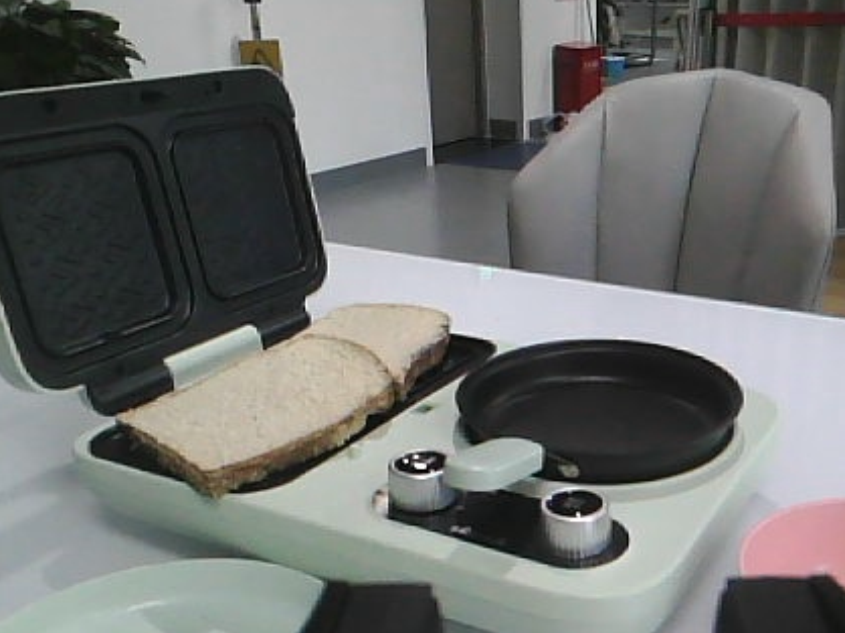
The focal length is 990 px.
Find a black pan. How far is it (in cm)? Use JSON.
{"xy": [615, 409], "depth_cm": 60.1}
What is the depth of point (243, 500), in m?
0.50
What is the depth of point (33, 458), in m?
0.67
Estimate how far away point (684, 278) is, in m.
1.46
